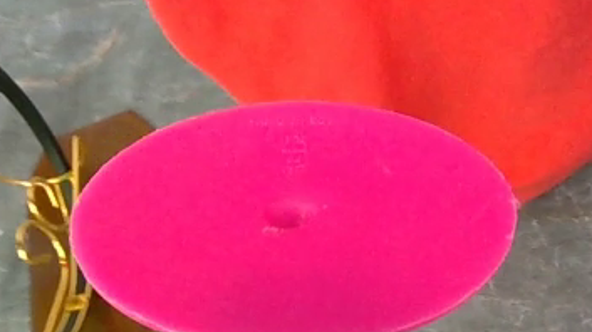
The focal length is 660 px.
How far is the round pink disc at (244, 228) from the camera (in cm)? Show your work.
Physical size ≈ 7.3 cm
Endpoints: (72, 228), (514, 228)
Size in the image = 514 - 72 = 442 px
Distance = focal length · physical size / size in the image = 660 · 7.3 / 442 = 10.9 cm
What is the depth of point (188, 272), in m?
0.102
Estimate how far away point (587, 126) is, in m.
0.311
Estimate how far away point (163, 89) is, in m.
0.573
